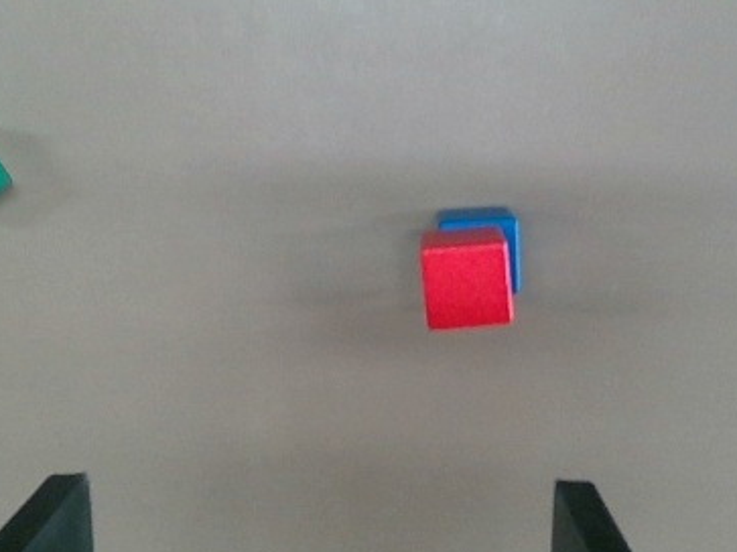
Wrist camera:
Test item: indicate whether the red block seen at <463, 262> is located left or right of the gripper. Right
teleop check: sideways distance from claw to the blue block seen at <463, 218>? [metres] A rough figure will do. Right 0.07 m
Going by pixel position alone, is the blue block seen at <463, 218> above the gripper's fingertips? Yes
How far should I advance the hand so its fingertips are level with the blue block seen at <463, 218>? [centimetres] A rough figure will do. 34 cm
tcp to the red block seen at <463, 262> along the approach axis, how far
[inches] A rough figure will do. 11 in
